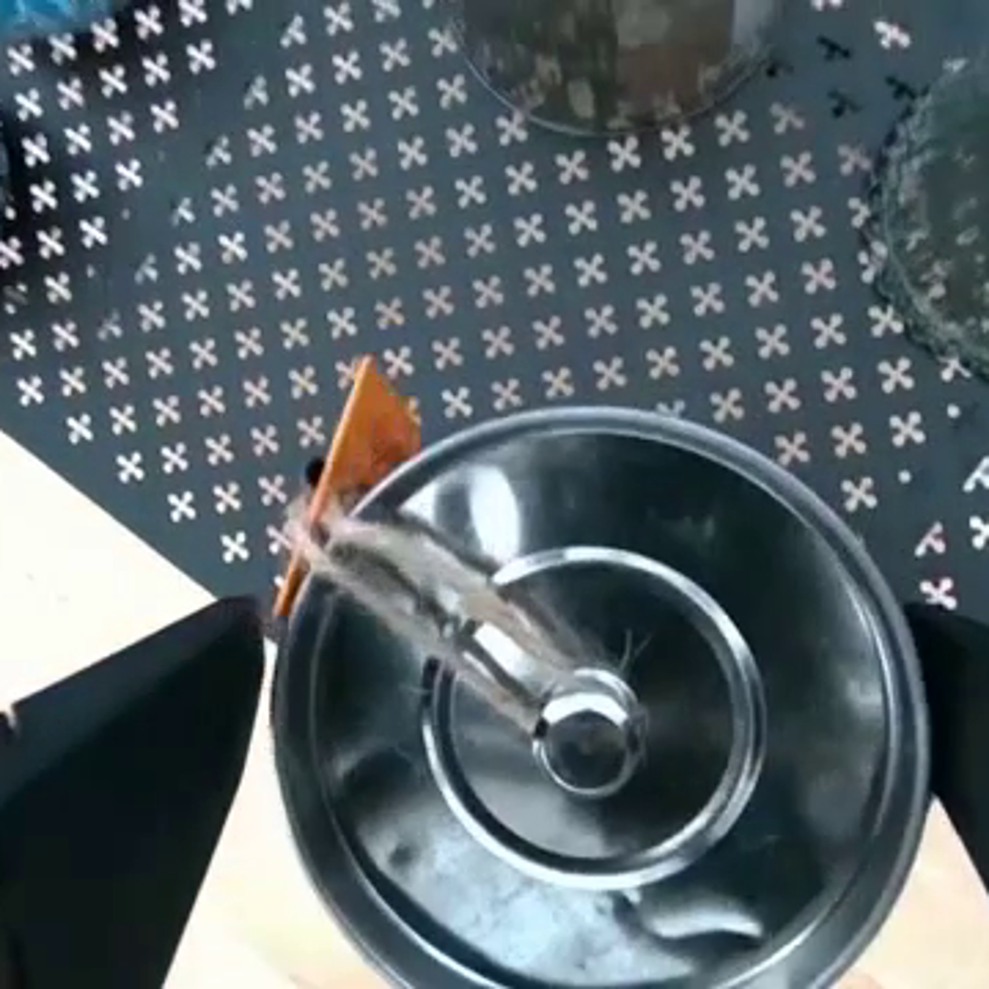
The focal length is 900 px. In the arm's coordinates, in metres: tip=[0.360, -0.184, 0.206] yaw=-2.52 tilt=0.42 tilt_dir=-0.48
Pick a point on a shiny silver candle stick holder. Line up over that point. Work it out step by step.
Shiny silver candle stick holder: pixel (594, 729)
Where the gripper would land: (591, 645)
Offset right in the image ≈ 0.002 m
Offset up in the image ≈ -0.006 m
Image right, in the arm's axes = (cos(yaw), sin(yaw)) = (cos(-2.52), sin(-2.52)) = (-0.813, -0.582)
Image up, in the arm's axes = (-sin(yaw), cos(yaw)) = (0.582, -0.813)
Move = offset right × image right + offset up × image up = 0.002 × (-0.813, -0.582) + (-0.006) × (0.582, -0.813) = (-0.005, 0.004) m
New position = tip + move = (0.360, -0.184) + (-0.005, 0.004) = (0.355, -0.180) m
Length of the move = √((-0.005)² + 0.004²) = 0.006 m
Lined up before the move (within 0.02 m)? 0.006 < 0.02, so yes
